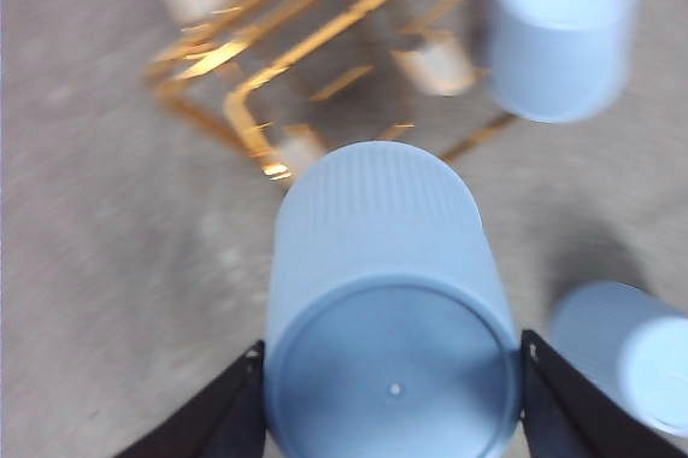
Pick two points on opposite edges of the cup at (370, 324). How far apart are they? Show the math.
Actual span: about 5.2 cm
Edges: (268, 324), (511, 324)
Apparent span = 511 - 268 = 243 px
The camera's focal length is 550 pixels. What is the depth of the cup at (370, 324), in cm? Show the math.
Depth = focal length * actual span / apparent span = 550 * 5.2 / 243 = 11.8 cm
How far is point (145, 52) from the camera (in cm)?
41.7
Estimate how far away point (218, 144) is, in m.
0.408
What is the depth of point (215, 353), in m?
0.397
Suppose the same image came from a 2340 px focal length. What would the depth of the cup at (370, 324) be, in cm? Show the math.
Depth = focal length * actual span / apparent span = 2340 * 5.2 / 243 = 50.1 cm
